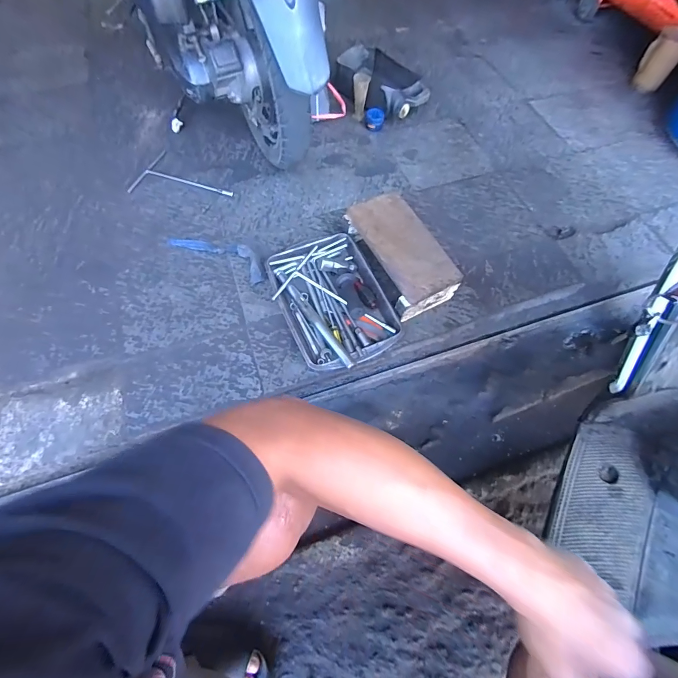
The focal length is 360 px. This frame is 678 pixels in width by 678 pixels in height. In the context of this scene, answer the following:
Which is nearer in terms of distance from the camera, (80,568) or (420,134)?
(80,568)

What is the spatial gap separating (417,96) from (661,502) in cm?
128.1

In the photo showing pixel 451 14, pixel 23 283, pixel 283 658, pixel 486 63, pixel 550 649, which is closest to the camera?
pixel 550 649

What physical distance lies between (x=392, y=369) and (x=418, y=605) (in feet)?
1.55

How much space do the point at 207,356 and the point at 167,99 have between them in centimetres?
103.9

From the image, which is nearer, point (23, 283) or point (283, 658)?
point (283, 658)

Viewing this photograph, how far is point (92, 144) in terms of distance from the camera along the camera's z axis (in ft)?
3.84

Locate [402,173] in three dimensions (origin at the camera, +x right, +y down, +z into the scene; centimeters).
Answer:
(20.2, -52.5, 114.1)

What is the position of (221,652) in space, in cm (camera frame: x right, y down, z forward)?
(-20.1, 53.7, 61.4)

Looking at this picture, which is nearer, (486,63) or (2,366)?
(2,366)

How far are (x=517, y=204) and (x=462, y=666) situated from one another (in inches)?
44.67

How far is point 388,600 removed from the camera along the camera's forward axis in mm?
679

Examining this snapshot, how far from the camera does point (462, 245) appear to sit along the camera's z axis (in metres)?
1.02

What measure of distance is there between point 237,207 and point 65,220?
489 millimetres

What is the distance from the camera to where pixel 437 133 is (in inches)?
48.53

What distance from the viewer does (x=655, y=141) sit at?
1242 millimetres

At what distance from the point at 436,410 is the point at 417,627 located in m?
0.42

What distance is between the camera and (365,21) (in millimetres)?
1544

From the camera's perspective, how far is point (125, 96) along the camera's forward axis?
127.4cm

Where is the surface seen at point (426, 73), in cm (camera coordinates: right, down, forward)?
(34.2, -103.7, 140.1)

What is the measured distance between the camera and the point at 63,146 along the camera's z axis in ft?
3.85

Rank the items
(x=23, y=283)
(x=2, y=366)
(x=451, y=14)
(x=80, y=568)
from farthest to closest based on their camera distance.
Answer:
1. (x=451, y=14)
2. (x=23, y=283)
3. (x=2, y=366)
4. (x=80, y=568)

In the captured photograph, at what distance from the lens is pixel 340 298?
887 millimetres
